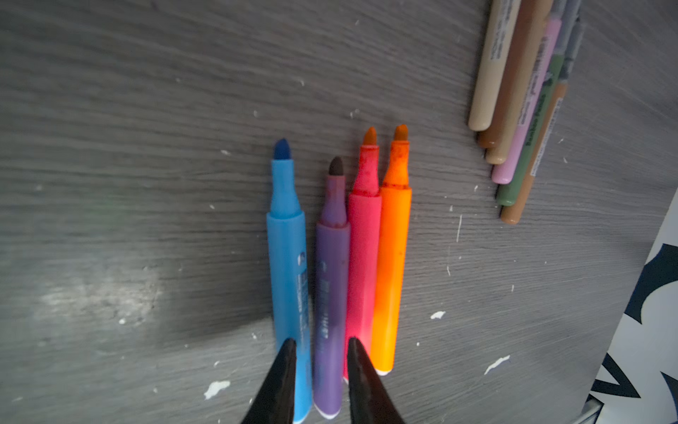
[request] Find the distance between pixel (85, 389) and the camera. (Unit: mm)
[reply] 86 millimeters
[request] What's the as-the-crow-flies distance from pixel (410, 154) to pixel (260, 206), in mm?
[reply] 74 millimeters
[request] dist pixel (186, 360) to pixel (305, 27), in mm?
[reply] 130 millimeters
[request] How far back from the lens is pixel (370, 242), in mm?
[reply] 100 millimeters
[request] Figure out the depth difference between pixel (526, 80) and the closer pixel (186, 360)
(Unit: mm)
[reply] 20 millimeters
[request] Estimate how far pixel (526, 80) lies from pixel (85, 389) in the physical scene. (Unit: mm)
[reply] 227 millimeters
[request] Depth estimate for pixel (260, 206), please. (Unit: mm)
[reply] 94 millimeters
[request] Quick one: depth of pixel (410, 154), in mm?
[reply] 115 millimeters
